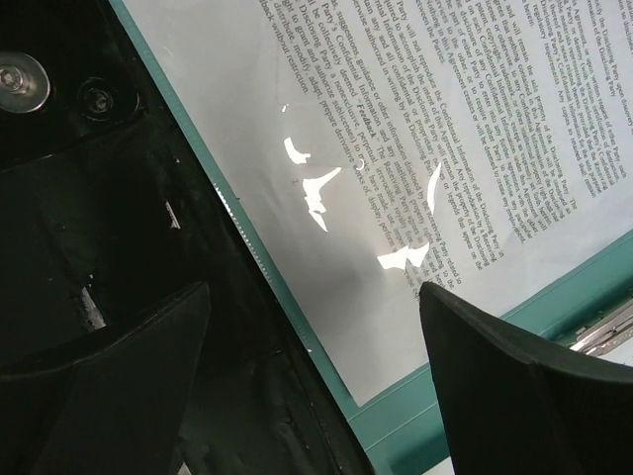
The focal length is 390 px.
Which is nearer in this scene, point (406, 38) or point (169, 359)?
point (169, 359)

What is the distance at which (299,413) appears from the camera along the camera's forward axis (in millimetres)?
184

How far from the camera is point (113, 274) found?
154mm

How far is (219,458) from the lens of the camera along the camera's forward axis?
178 mm

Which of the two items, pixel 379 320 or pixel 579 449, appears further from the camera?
pixel 379 320

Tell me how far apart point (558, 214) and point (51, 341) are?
0.239 metres

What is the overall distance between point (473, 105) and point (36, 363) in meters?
0.184

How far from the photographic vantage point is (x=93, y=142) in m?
0.144

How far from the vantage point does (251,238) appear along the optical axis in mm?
163

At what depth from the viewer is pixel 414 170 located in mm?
175

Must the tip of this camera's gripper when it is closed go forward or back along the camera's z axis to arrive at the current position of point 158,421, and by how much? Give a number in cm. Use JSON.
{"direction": "back", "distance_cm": 4.7}

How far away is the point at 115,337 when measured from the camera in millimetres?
89

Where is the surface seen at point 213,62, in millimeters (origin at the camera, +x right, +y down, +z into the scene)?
(-40, -69, 148)

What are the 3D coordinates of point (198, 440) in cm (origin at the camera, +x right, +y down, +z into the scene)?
(-5.4, 9.0, 17.4)

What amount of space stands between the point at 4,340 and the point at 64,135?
0.269 feet

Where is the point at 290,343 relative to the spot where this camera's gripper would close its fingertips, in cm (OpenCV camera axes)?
(-1.1, 2.7, 2.8)

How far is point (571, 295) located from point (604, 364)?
159mm

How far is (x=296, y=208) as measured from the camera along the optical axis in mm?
165

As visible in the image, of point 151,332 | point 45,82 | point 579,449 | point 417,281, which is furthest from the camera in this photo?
point 417,281

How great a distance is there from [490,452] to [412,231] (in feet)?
0.351

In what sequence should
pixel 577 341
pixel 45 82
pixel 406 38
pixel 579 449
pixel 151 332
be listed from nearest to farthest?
pixel 579 449 → pixel 151 332 → pixel 45 82 → pixel 406 38 → pixel 577 341

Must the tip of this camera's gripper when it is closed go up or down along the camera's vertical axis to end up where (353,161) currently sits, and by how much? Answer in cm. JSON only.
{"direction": "up", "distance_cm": 5.4}

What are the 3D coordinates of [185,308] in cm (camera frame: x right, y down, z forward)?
(-4.1, 2.1, 12.1)

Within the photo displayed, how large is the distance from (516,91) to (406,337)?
0.420 ft

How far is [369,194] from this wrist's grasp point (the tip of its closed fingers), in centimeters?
5.2

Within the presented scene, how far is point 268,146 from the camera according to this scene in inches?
6.22

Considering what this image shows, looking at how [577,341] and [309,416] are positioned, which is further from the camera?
[577,341]
